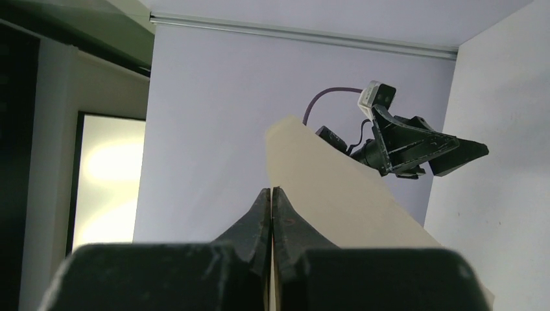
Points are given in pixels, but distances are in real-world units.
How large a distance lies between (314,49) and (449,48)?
1.279 ft

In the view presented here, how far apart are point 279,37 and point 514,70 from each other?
60.8 centimetres

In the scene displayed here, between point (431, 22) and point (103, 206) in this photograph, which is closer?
point (431, 22)

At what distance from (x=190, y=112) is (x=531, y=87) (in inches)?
34.28

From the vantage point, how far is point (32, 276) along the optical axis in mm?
1980

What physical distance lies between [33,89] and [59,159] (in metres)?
0.477

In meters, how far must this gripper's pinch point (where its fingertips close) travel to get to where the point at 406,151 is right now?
0.270

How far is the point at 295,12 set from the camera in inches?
29.09

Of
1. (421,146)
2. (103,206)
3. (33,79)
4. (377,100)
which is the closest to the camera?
(421,146)

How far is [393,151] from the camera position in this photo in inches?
14.45

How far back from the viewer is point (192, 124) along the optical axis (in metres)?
0.937

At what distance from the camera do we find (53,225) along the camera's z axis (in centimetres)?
193.8

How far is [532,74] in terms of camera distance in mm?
499

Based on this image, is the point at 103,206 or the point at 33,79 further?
the point at 103,206

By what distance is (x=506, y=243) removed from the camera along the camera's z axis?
49.6cm

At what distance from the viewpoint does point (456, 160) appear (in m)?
0.372

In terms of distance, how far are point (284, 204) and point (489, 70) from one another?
74.1 cm

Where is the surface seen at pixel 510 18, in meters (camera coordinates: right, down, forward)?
(0.504, -0.297, 0.584)

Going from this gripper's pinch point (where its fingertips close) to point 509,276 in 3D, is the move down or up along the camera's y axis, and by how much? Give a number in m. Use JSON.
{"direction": "down", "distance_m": 0.192}

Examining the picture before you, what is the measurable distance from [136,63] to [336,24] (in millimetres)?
2161

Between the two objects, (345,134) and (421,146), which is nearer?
(421,146)

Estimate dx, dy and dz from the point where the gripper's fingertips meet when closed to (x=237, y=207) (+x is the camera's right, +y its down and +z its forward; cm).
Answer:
(-12.4, 15.1, 78.3)

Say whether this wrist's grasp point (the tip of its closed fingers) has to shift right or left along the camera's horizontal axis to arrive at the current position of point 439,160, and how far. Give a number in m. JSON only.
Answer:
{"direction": "right", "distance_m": 0.237}

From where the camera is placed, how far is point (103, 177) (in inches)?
101.44

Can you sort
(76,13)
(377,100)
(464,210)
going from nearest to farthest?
(377,100) < (464,210) < (76,13)

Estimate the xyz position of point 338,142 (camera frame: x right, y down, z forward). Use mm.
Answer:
(105, -24, 456)

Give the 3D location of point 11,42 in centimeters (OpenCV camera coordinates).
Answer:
(-152.3, -66.9, 160.1)
